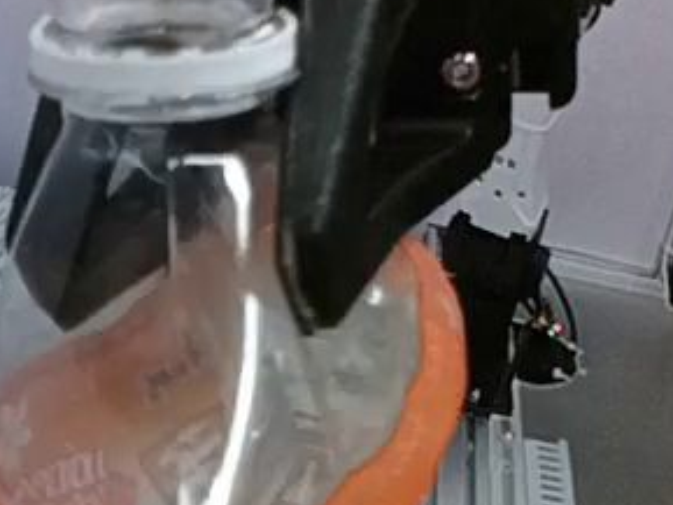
Query: hey which is further back, pixel (285, 173) or pixel (536, 212)
Result: pixel (536, 212)
Query: Depth of pixel (264, 459) from the viewer? No need to be exact.
Result: ~80 mm
Query: Pixel (341, 380) is how far from the camera? No need to be exact.
Result: ~93 mm
Query: Need depth of pixel (112, 413) from the camera. No need to be exact.
Result: ~80 mm
